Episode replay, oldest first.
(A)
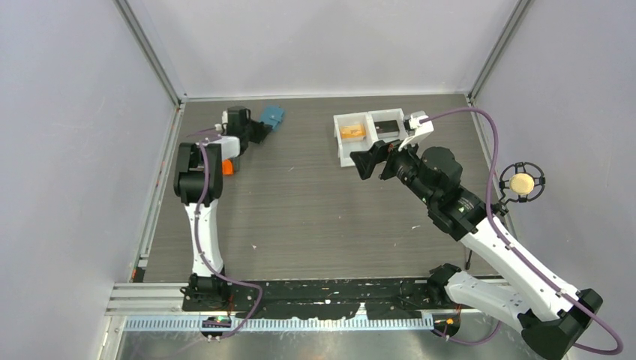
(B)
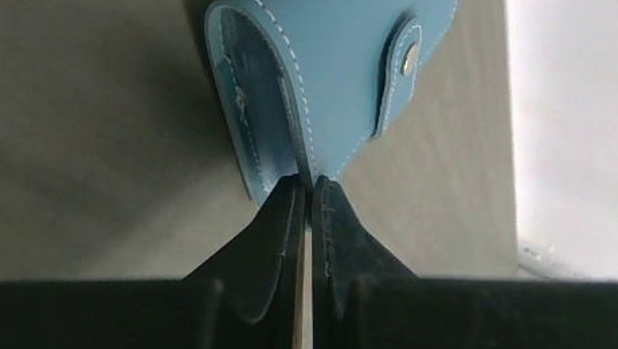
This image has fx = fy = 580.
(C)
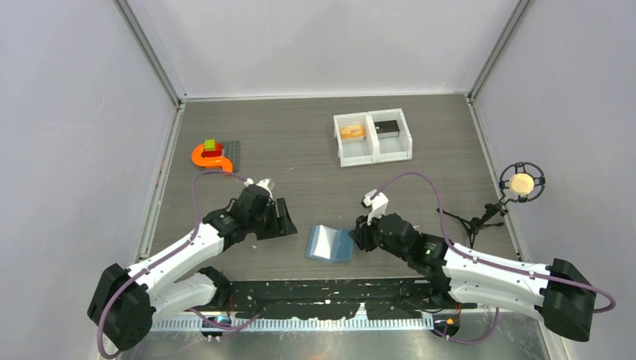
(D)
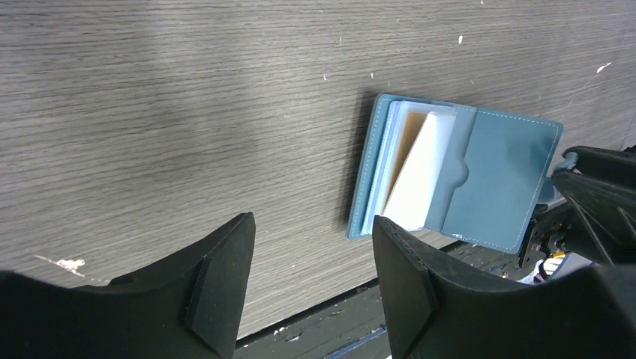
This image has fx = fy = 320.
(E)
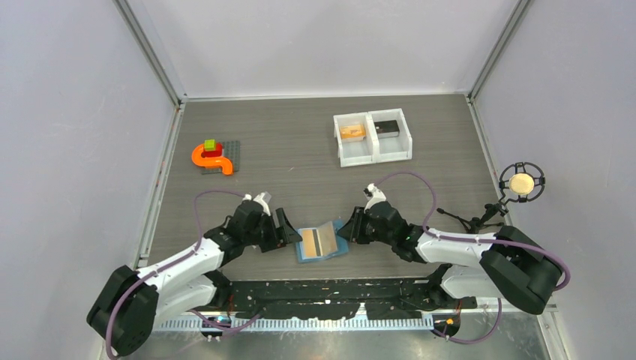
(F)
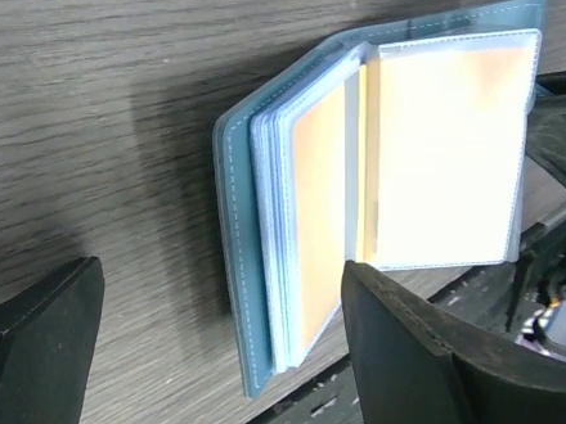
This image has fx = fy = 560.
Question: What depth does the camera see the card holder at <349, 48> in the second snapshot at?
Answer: 0.13 meters

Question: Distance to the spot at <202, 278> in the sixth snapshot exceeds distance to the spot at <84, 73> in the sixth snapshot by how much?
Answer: 0.06 meters

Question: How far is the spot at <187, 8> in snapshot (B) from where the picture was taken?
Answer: 0.11 meters

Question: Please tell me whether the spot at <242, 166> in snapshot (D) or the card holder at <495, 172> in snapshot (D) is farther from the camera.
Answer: the card holder at <495, 172> in snapshot (D)

